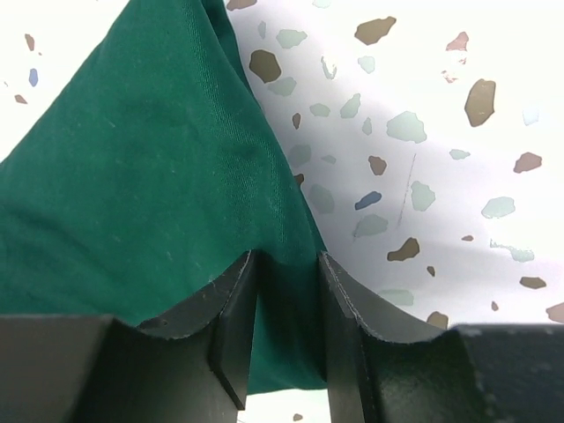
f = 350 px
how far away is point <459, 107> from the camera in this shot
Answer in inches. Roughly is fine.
6 inches from the camera.
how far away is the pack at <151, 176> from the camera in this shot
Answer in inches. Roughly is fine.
7 inches from the camera.
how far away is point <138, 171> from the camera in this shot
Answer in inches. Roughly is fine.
7 inches from the camera.
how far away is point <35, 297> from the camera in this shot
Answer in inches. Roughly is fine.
10 inches from the camera.
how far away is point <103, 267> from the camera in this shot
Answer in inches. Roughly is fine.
8 inches from the camera.
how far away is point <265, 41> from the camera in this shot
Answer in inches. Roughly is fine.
7 inches from the camera.
